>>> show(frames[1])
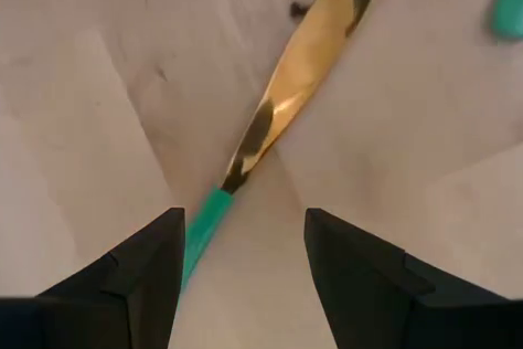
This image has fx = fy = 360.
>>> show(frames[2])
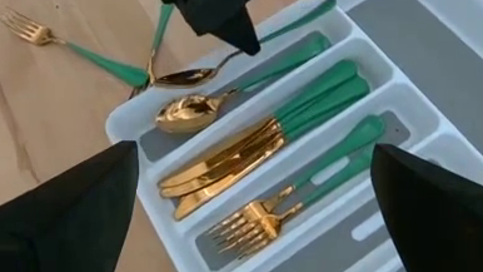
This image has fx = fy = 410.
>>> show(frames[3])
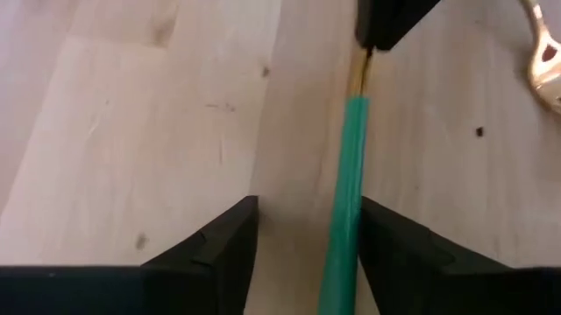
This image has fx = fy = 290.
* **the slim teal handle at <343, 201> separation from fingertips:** 1.4 cm
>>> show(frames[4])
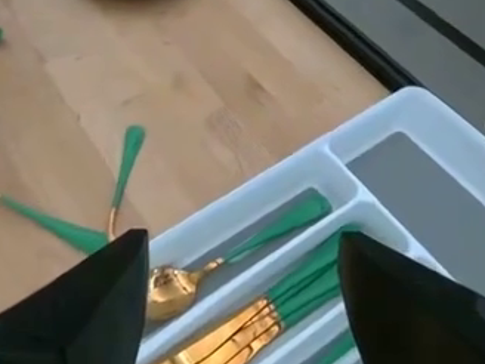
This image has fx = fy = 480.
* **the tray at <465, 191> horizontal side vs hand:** Right
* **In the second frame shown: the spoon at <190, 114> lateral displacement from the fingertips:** Left by 3.7 cm
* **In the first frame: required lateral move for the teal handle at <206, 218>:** Left
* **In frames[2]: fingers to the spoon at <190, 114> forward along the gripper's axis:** 26.0 cm
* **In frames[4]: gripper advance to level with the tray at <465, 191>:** 31.2 cm
